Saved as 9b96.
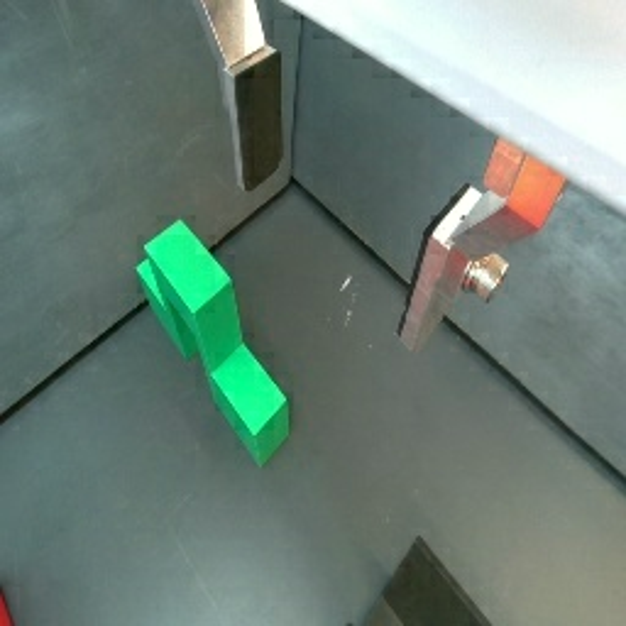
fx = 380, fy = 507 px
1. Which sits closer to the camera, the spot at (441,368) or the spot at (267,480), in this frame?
spot at (267,480)
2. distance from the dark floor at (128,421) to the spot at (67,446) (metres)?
0.05
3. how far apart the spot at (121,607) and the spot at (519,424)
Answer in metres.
0.31
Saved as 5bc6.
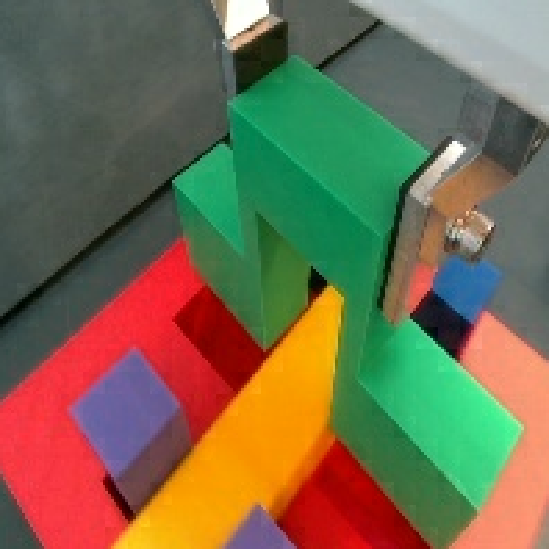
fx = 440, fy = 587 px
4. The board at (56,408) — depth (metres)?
0.22
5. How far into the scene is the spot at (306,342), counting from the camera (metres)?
0.21
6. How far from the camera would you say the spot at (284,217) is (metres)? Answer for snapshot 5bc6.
0.15
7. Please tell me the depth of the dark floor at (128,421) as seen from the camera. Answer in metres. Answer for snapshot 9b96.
0.31
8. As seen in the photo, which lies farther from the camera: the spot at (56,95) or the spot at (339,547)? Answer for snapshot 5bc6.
spot at (56,95)
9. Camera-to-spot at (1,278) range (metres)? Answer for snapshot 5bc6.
0.31
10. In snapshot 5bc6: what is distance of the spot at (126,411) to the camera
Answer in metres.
0.16
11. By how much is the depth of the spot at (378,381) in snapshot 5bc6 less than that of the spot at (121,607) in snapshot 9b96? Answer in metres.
0.09
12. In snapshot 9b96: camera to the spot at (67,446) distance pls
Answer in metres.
0.30
